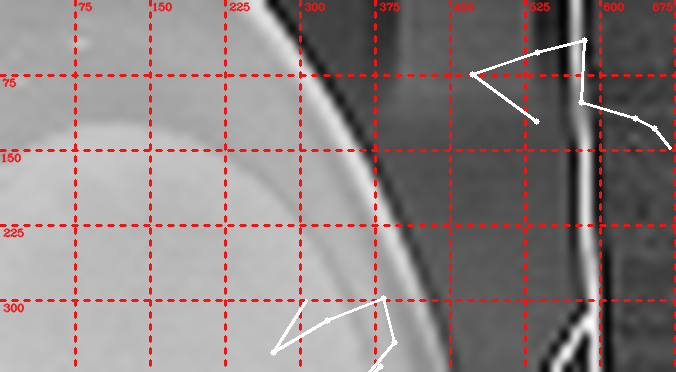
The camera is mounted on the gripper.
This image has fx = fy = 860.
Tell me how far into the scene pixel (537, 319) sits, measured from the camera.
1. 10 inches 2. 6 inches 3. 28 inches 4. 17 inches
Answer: 4
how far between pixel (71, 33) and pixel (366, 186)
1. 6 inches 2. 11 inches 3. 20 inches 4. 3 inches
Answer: 4
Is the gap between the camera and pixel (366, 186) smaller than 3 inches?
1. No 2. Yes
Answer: 1
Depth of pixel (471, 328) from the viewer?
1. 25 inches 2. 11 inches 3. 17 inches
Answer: 3
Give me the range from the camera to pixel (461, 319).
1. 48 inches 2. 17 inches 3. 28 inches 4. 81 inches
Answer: 2
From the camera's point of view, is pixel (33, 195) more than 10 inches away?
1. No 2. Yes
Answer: 1
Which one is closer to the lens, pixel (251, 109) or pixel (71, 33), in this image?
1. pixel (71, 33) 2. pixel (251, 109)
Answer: 2
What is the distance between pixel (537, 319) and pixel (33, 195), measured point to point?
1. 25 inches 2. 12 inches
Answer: 2
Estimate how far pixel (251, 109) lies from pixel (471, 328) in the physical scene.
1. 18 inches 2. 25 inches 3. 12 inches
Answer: 3
